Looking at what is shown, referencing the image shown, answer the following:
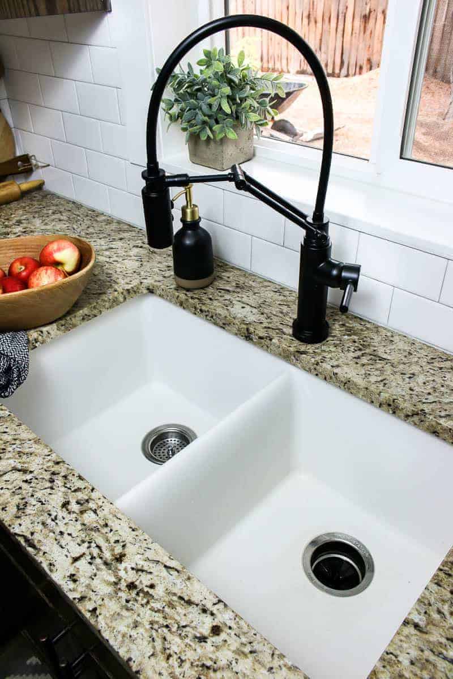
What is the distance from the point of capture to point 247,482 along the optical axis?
1.03 m

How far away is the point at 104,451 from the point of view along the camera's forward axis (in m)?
1.18

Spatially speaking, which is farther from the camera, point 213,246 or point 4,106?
point 4,106

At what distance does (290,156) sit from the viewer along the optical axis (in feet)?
4.28

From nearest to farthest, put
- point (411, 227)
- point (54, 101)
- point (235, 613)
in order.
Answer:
point (235, 613), point (411, 227), point (54, 101)

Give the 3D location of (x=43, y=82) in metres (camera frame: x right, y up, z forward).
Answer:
(-0.51, 0.72, 1.59)

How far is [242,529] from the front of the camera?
1.02 metres

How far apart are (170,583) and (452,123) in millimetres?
912

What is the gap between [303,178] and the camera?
1.27m

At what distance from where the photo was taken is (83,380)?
1.22 meters

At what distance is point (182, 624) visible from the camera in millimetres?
615

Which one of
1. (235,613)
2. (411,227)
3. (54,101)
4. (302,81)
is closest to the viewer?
(235,613)

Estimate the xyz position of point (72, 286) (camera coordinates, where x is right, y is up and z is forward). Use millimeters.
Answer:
(-293, 101, 1078)

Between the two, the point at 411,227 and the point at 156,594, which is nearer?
the point at 156,594

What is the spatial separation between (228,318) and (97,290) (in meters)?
0.31

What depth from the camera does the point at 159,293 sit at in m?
1.27

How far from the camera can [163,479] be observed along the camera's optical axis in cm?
86

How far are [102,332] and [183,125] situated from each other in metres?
0.48

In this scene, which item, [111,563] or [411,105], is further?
[411,105]

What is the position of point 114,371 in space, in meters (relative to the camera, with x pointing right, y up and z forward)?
(-0.25, -0.07, 1.28)

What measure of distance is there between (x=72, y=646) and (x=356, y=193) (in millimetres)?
947

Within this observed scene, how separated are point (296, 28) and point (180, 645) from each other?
115cm

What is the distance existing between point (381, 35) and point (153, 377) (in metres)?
0.86
